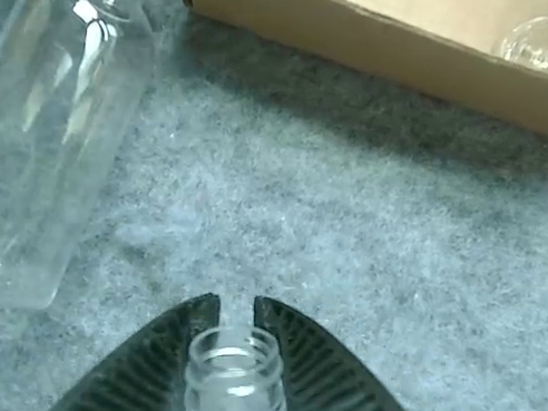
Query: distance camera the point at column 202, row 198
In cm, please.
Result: 16.4cm
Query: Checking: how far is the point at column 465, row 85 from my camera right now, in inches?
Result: 5.9in
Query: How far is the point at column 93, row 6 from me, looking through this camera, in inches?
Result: 6.8in
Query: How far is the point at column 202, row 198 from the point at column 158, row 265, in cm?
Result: 2.6cm
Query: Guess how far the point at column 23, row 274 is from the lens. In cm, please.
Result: 16.0cm
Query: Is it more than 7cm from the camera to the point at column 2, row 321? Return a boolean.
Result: true
